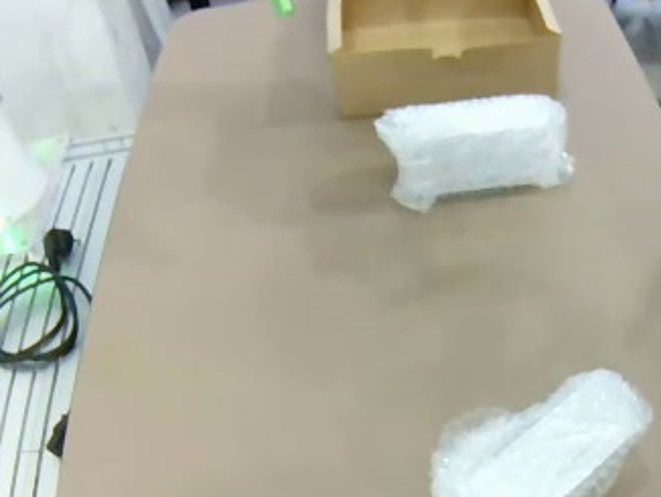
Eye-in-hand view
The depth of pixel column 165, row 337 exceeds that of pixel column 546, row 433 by 20.6 cm.
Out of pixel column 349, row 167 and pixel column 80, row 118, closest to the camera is pixel column 349, row 167.
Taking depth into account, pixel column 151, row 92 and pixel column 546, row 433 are 67.0 cm apart.
